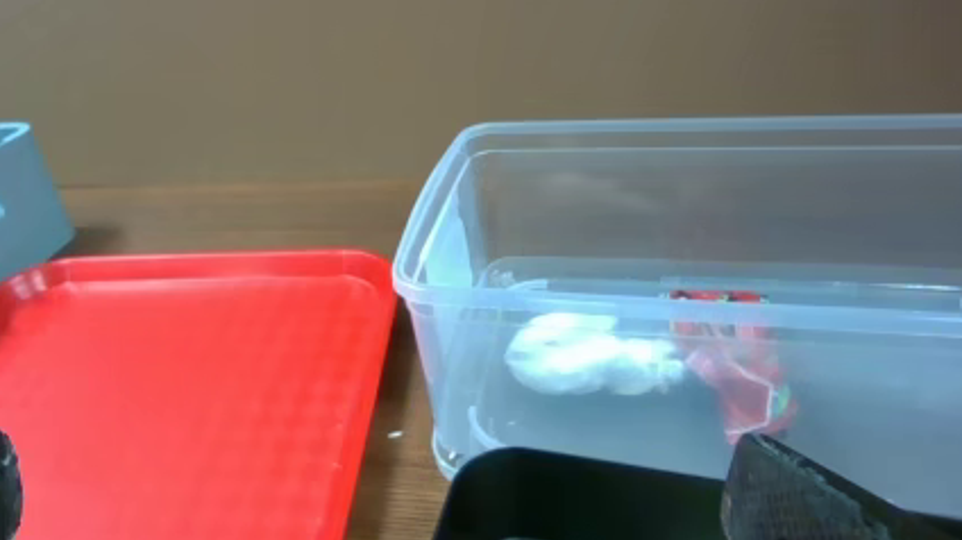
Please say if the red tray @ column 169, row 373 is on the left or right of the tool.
left
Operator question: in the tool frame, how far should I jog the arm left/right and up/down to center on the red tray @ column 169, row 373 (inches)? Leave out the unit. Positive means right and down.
-4.7, 7.7
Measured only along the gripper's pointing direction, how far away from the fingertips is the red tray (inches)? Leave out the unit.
10.6
